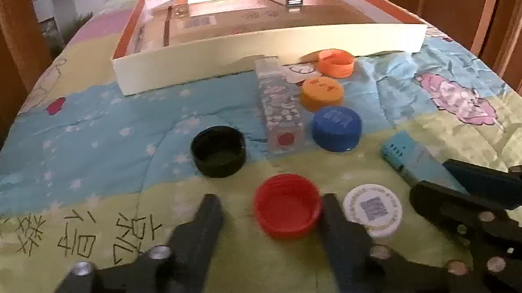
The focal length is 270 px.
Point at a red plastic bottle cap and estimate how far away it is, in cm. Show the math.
Location: (287, 211)
Edge pixels: (253, 206), (321, 206)
Size in pixels = 321 - 253 = 68 px
Real size ≈ 2.9 cm
Depth = focal length · real size / size in pixels = 270 · 2.9 / 68 = 11.5 cm
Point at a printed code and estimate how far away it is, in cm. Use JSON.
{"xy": [373, 211], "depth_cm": 11.1}
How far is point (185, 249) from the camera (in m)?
0.081
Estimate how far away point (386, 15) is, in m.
0.289
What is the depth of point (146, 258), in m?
0.072
